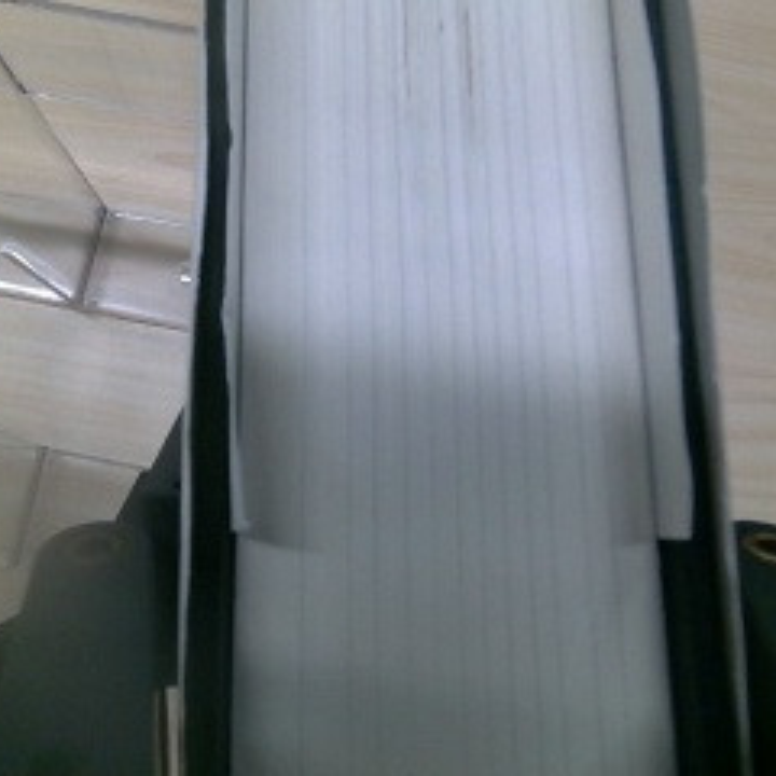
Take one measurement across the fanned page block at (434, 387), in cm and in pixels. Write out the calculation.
True size ≈ 4.2 cm
Edges: (234, 387), (677, 387)
Size in pixels = 677 − 234 = 443 px
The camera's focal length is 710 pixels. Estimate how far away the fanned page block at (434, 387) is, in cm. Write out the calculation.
Depth = focal length × true size ÷ size in pixels = 710 × 4.2 ÷ 443 = 6.7 cm
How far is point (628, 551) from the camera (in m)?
0.065
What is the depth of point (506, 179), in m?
0.069
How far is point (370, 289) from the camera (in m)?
0.068
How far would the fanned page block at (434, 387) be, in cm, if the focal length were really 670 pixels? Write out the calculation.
Depth = focal length × true size ÷ size in pixels = 670 × 4.2 ÷ 443 = 6.4 cm
